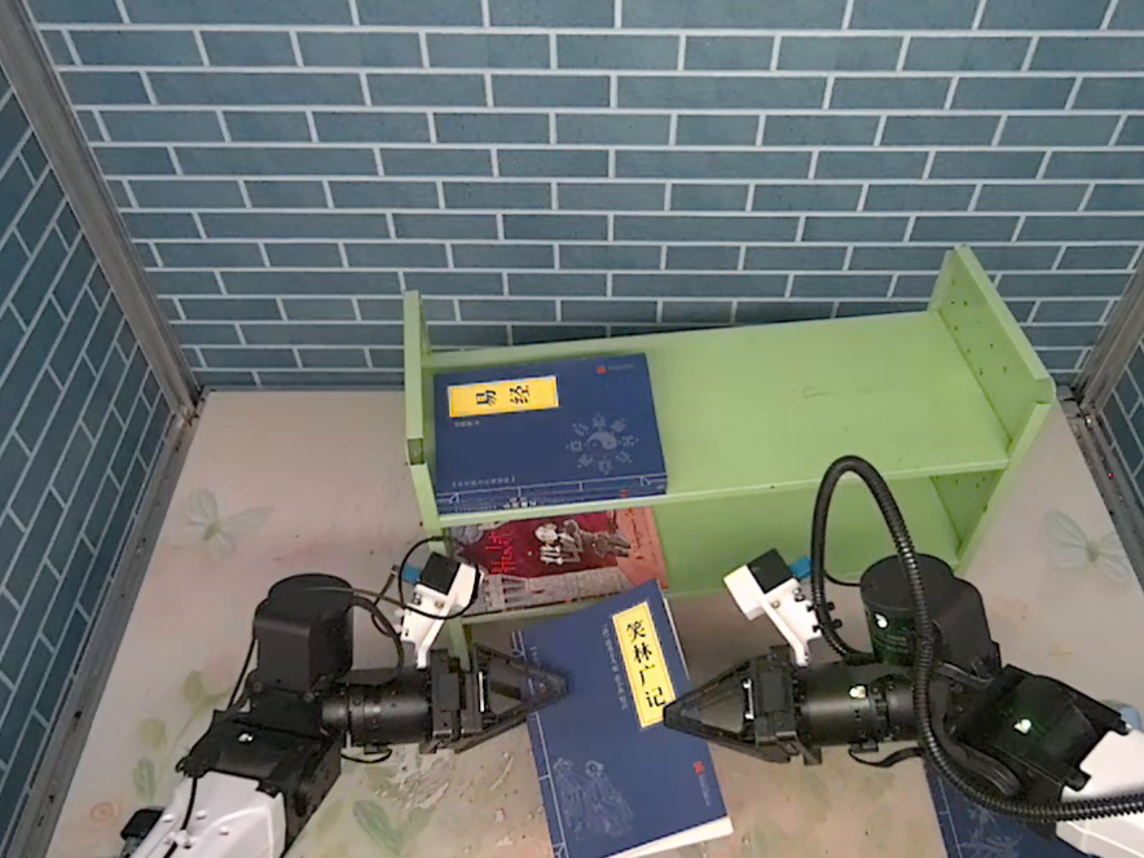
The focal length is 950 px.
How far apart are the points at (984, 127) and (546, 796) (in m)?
0.804
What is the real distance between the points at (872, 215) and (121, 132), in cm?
82.4
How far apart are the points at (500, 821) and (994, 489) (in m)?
0.540
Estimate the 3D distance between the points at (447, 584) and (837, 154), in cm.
63.7
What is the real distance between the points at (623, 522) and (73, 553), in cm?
60.6
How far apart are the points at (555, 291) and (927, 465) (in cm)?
53.7
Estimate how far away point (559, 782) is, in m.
0.702
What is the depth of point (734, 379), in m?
0.877
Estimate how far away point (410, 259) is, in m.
1.134
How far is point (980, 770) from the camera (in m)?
0.556
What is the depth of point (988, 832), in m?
0.869
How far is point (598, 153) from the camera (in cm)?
102.7
